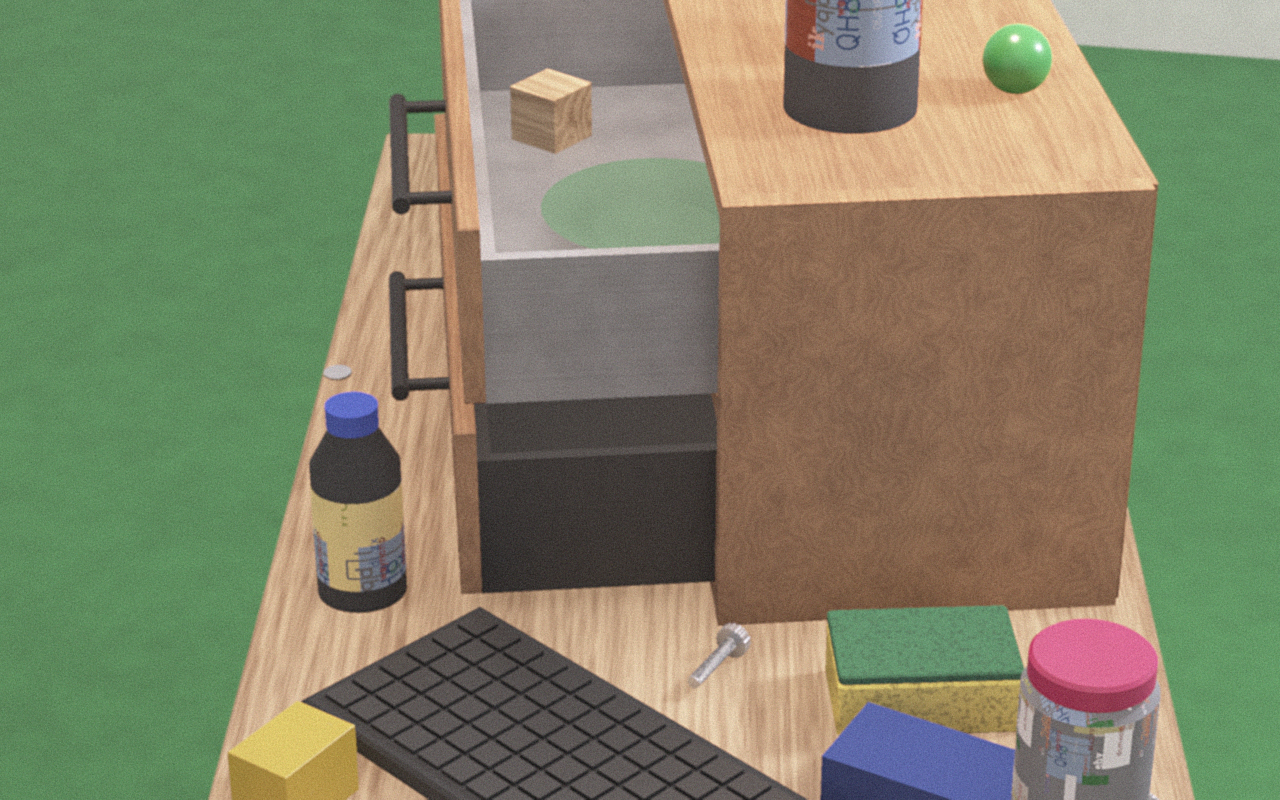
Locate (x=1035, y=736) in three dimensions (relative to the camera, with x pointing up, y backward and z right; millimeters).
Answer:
(-160, -1335, 188)

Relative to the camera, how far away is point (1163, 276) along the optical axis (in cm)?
393.1

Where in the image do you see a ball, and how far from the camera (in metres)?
(1017, 59), 1.572 metres

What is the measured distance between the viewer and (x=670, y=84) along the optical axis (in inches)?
75.64

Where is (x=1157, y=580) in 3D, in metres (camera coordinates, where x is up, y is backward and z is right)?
(-0.209, -3.254, 0.600)

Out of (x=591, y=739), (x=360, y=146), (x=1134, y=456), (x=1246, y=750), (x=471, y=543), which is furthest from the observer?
(x=360, y=146)

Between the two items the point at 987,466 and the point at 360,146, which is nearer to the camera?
the point at 987,466

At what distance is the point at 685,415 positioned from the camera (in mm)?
1774

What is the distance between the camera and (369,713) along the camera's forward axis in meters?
1.497

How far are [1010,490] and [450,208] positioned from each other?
435mm

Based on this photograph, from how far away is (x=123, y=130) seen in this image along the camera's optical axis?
4.381m

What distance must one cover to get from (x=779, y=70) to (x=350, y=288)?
1.494 feet

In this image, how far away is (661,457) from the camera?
61.73 inches

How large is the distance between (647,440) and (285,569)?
0.805 ft

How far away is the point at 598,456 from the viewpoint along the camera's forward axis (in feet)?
5.132

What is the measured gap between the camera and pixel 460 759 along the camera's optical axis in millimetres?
1461

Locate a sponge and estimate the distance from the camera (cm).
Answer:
(926,665), 149.3 cm

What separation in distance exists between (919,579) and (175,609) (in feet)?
5.774

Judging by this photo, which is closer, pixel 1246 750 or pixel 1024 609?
pixel 1024 609
